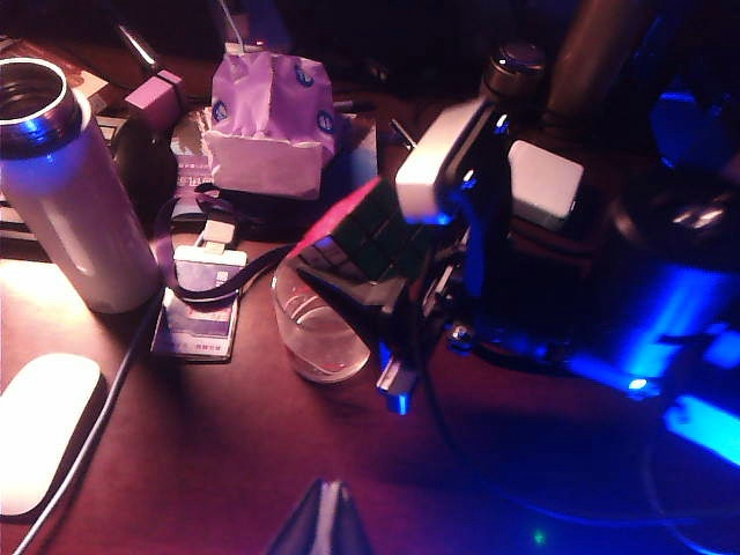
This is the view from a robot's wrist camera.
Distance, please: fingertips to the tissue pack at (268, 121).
15.6 inches.
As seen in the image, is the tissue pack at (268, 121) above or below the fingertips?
Above.
